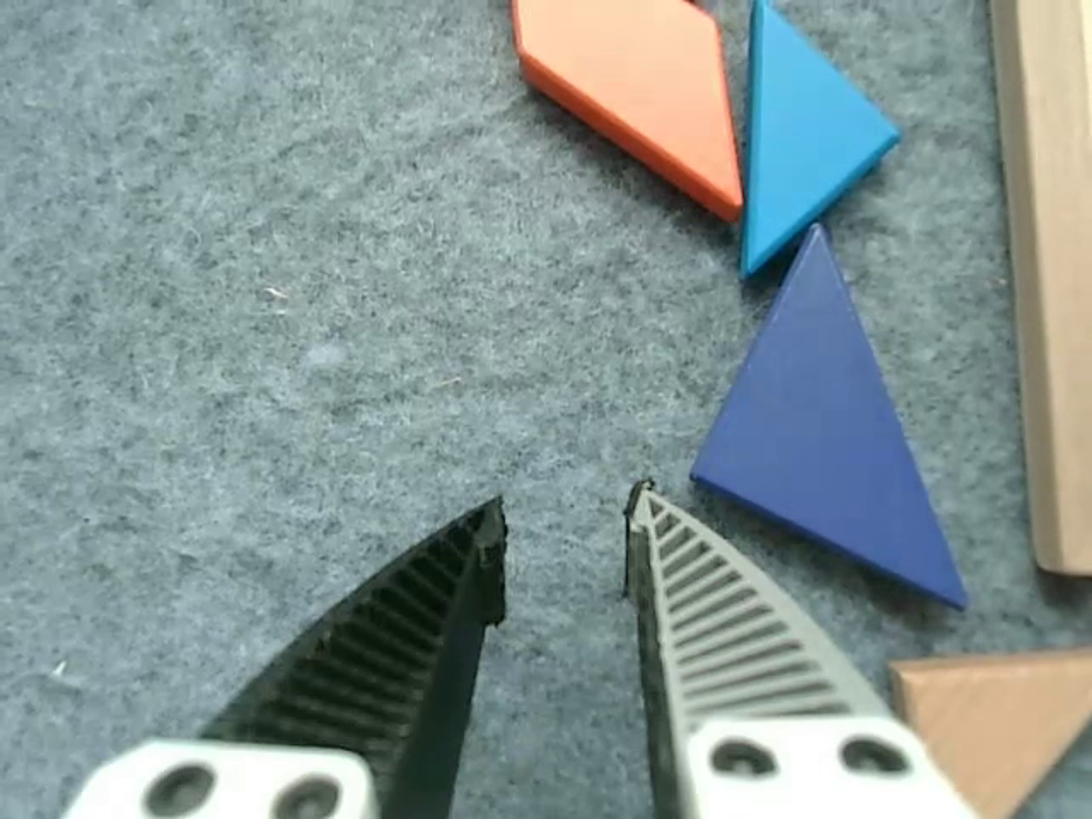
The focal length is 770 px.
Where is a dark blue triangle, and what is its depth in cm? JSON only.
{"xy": [828, 427], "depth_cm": 12.4}
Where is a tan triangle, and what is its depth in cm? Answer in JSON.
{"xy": [981, 715], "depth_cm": 11.7}
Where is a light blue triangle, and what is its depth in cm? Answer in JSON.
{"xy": [804, 127], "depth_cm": 12.9}
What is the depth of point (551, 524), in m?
0.138
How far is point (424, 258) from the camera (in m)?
0.146
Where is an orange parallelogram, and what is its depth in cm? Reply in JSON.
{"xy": [640, 86], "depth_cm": 13.3}
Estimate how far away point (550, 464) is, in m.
0.139
